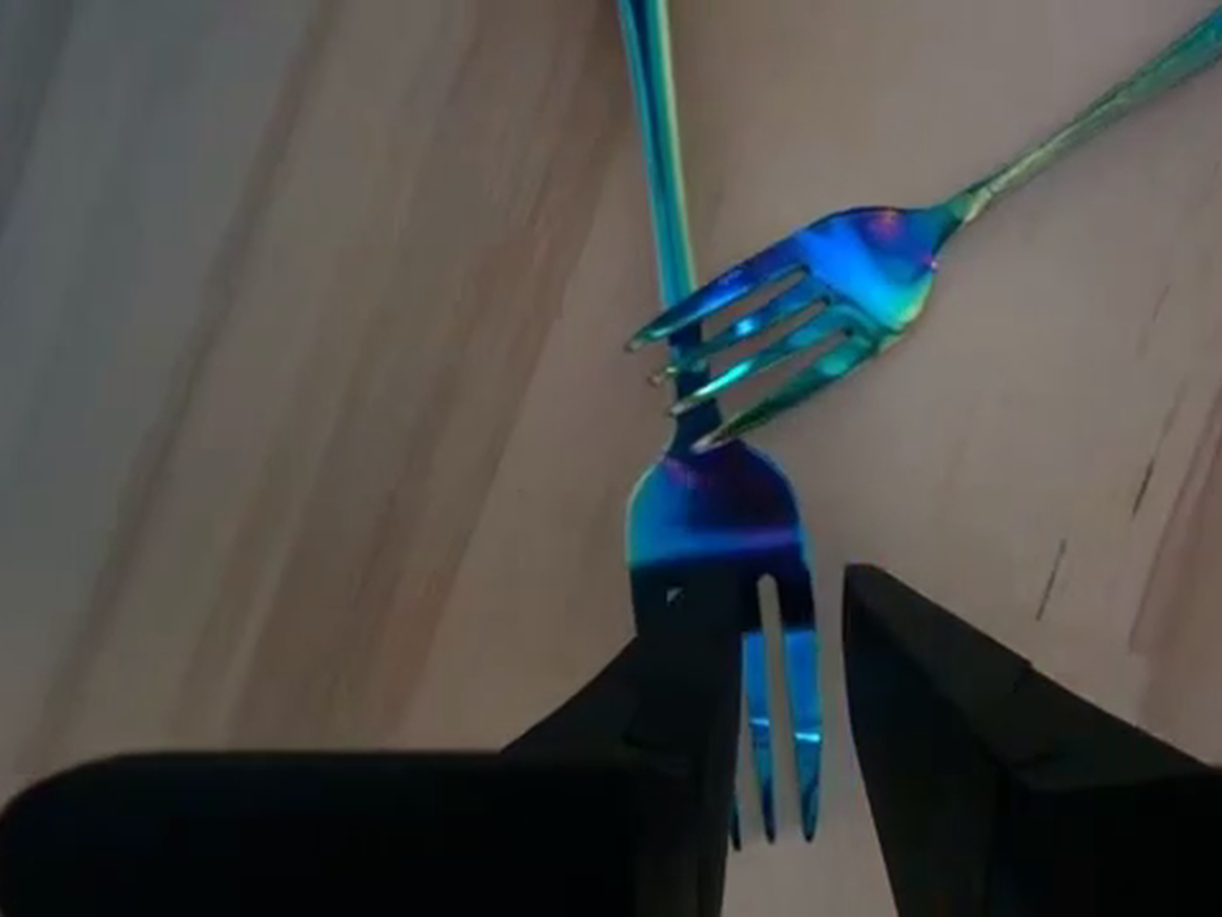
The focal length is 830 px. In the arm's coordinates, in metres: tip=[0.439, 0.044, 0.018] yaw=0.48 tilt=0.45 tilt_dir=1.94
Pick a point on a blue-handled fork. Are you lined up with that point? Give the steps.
Blue-handled fork: at (714, 520)
Going straight down, the gripper lands at: (794, 601)
Gap right in the picture: about -0.011 m
Gap up in the picture: about 0.013 m
Picture right, in the arm's axes = (cos(yaw), sin(yaw)) = (cos(0.48), sin(0.48)) = (0.887, 0.462)
Picture up, in the arm's axes = (-sin(yaw), cos(yaw)) = (-0.462, 0.887)
Move = gap right * picture right + gap up * picture up = -0.011 * (0.887, 0.462) + 0.013 * (-0.462, 0.887) = (-0.016, 0.006) m
New position = tip + move = (0.439, 0.044) + (-0.016, 0.006) = (0.423, 0.050) m
Length of the move = sqrt((-0.016)^2 + 0.006^2) = 0.017 m
Lined up (within 0.02 m)? 0.017 < 0.02, so yes
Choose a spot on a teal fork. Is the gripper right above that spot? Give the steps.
Teal fork: at (849, 271)
Going straight down, the gripper lands at: (794, 601)
Gap right in the picture: about 0.010 m
Gap up in the picture: about 0.051 m
Picture right, in the arm's axes = (cos(yaw), sin(yaw)) = (cos(0.48), sin(0.48)) = (0.887, 0.462)
Picture up, in the arm's axes = (-sin(yaw), cos(yaw)) = (-0.462, 0.887)
Move = gap right * picture right + gap up * picture up = 0.010 * (0.887, 0.462) + 0.051 * (-0.462, 0.887) = (-0.015, 0.050) m
New position = tip + move = (0.439, 0.044) + (-0.015, 0.050) = (0.424, 0.094) m
Length of the move = sqrt((-0.015)^2 + 0.050^2) = 0.052 m
Lined up (within 0.02 m)? 0.052 >= 0.02, so no
